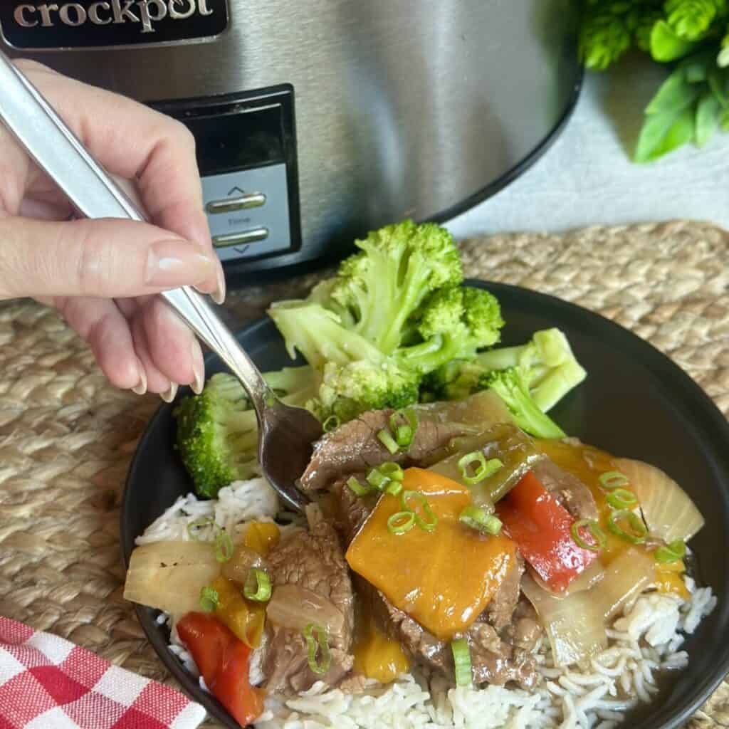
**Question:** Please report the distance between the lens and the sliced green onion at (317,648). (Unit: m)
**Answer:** 0.446 m

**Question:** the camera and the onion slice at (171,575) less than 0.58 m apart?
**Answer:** yes

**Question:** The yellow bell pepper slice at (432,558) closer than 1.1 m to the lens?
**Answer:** yes

